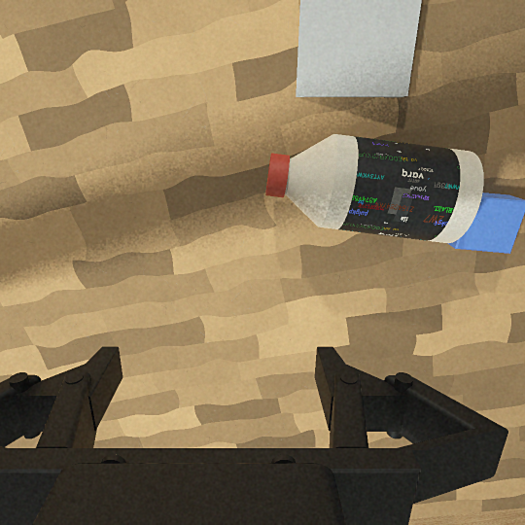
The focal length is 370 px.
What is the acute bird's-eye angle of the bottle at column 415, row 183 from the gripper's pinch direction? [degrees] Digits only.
7
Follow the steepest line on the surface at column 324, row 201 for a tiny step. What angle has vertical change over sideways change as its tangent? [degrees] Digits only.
40
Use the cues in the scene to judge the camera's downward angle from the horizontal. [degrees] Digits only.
69
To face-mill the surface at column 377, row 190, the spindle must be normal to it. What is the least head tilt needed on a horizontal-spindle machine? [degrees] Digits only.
84
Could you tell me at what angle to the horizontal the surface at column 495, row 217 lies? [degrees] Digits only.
0
